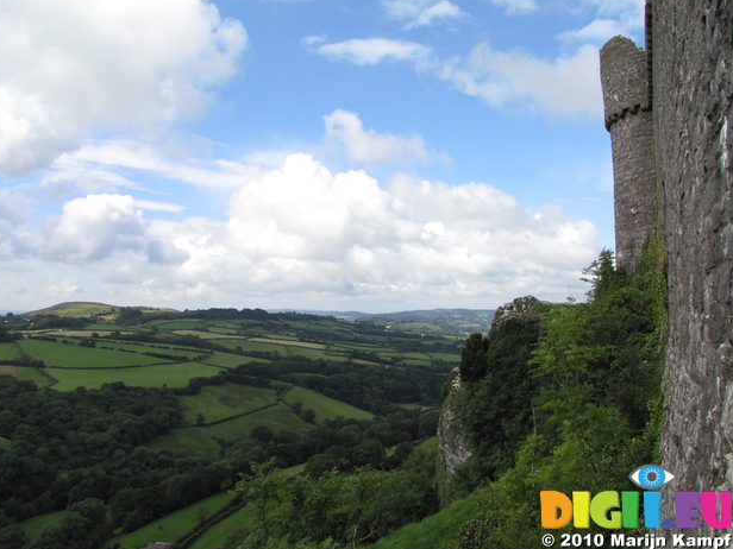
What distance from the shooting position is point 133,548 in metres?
44.2

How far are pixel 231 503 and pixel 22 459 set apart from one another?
94.7 feet

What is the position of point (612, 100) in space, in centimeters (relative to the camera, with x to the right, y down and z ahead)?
(1028, -730, 1754)

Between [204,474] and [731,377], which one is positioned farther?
[204,474]

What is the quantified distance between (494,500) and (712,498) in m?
9.19

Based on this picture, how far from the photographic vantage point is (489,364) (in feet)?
76.2

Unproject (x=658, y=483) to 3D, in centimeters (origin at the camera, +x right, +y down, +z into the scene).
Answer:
(425, 304, 613)

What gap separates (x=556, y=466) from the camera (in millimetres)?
9800

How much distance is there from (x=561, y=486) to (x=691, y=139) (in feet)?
25.6

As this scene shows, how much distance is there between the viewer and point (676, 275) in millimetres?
7169

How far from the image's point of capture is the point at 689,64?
15.4ft

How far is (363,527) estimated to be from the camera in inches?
880

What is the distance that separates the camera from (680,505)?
15.4ft

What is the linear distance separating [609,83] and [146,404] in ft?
265

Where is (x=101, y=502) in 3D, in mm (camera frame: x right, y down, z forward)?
(-32164, 27672, 50550)

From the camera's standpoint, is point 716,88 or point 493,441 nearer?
point 716,88

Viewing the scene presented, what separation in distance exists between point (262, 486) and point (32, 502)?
184ft

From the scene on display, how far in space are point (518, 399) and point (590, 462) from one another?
12344 millimetres

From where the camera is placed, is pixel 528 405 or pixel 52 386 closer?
pixel 528 405

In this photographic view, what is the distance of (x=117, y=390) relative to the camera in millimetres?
78572

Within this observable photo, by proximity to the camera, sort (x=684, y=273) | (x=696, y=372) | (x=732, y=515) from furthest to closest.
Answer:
(x=684, y=273), (x=696, y=372), (x=732, y=515)

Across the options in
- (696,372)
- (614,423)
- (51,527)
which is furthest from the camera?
(51,527)

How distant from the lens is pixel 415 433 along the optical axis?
76.9 meters
